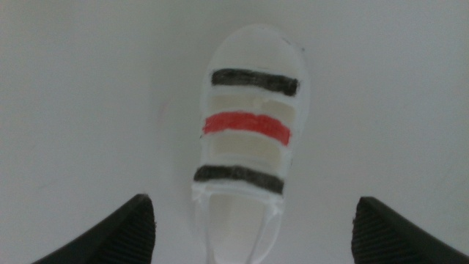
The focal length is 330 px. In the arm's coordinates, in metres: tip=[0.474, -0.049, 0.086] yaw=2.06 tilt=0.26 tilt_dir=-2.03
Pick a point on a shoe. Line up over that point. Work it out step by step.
Shoe: at (249, 132)
Spot straight below the gripper: (258, 198)
Gap right in the picture ≈ -0.006 m
Gap up in the picture ≈ 0.027 m
Picture right, in the arm's axes = (cos(yaw), sin(yaw)) = (cos(2.06), sin(2.06)) = (-0.470, 0.883)
Picture up, in the arm's axes = (-sin(yaw), cos(yaw)) = (-0.883, -0.470)
Move = gap right * picture right + gap up * picture up = -0.006 * (-0.470, 0.883) + 0.027 * (-0.883, -0.470) = (-0.021, -0.018) m
Goal = tip + move = (0.474, -0.049) + (-0.021, -0.018) = (0.453, -0.067) m
Length of the move = sqrt((-0.021)^2 + (-0.018)^2) = 0.028 m
Lined up before moving (within 0.02 m)? 0.028 >= 0.02, so no
